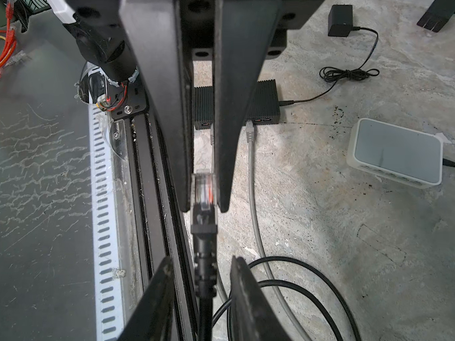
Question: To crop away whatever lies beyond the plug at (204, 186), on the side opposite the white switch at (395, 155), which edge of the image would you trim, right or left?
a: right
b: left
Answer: b

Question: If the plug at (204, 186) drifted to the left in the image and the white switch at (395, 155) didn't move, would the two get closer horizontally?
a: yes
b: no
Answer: b

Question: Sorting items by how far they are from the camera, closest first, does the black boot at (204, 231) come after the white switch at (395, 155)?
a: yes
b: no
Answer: b

